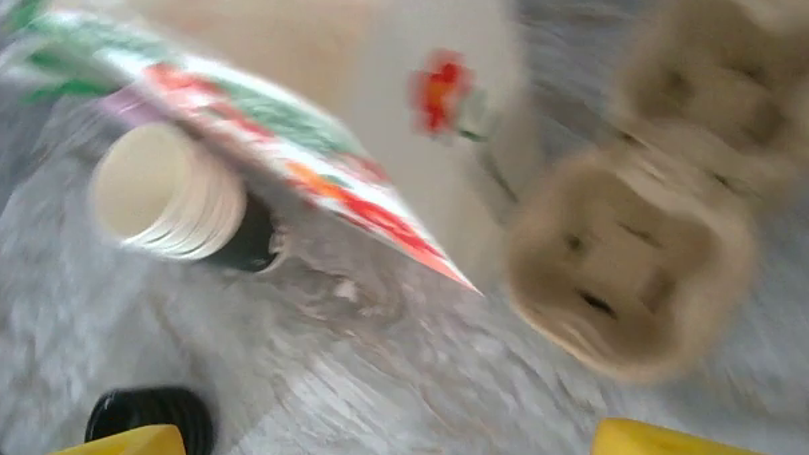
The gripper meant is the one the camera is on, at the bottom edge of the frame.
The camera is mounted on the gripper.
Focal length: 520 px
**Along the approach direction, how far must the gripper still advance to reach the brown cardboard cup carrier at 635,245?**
Still 192 millimeters.

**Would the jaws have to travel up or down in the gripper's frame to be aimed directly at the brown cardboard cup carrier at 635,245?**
Shift down.

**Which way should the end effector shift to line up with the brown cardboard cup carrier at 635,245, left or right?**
Right for the brown cardboard cup carrier at 635,245.

